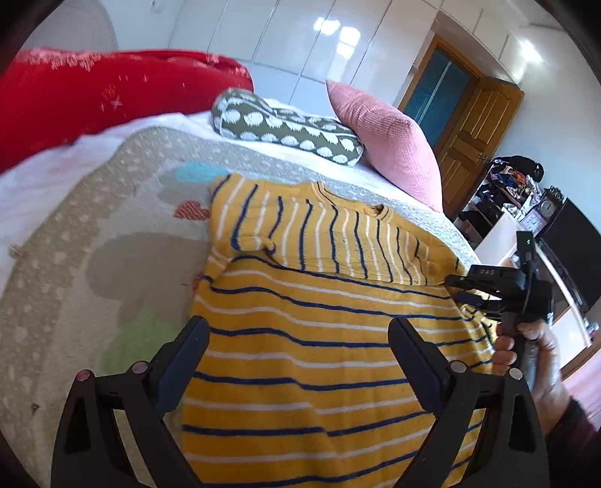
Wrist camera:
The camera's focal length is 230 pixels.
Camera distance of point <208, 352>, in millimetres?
150mm
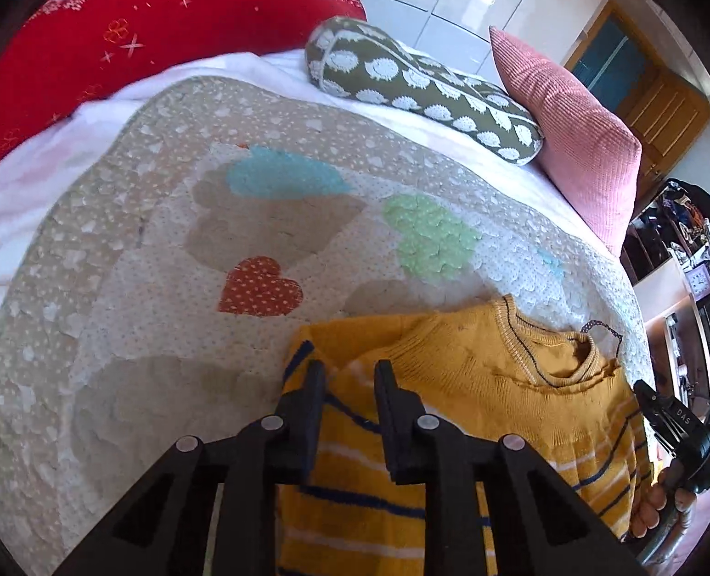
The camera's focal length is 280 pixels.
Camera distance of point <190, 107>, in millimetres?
201mm
